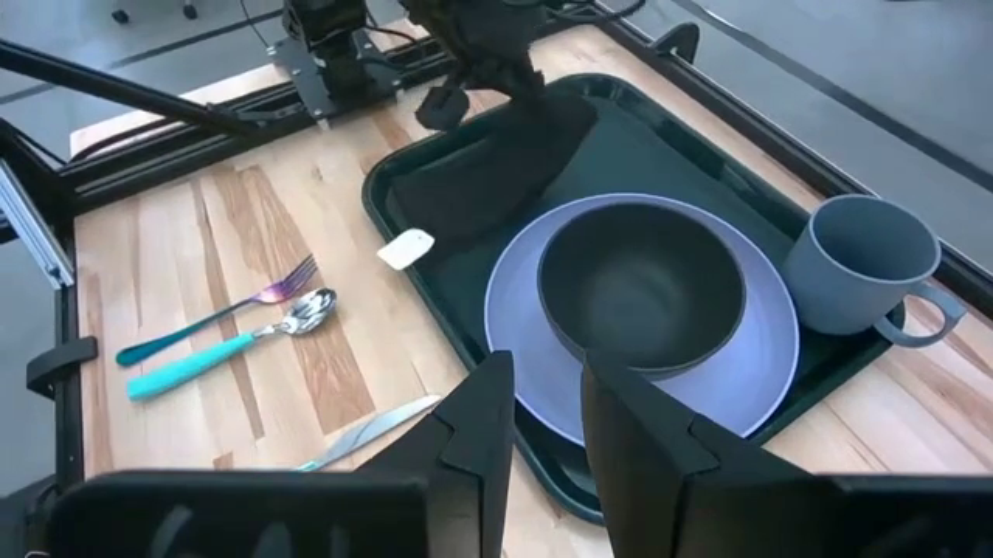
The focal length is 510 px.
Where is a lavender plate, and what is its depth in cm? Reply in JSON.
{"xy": [733, 388], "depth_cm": 39.0}
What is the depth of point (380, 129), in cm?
63.2
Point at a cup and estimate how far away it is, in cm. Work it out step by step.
Pixel: (863, 258)
Edges: (868, 328), (889, 202)
Size in the image = √((889 − 868)² + (328 − 202)²) = 128 px
Physical size ≈ 9.7 cm
Distance = focal length × physical size ÷ size in the image = 510 × 9.7 ÷ 128 = 38.6 cm
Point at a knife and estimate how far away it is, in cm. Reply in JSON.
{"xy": [366, 431], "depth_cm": 40.9}
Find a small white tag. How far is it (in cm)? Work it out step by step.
Pixel: (401, 253)
Edges: (387, 262), (426, 234)
Size in the image = √((426 − 387)² + (262 − 234)²) = 48 px
Physical size ≈ 4.7 cm
Distance = focal length × physical size ÷ size in the image = 510 × 4.7 ÷ 48 = 49.9 cm
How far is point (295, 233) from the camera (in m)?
0.54
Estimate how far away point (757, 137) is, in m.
0.56
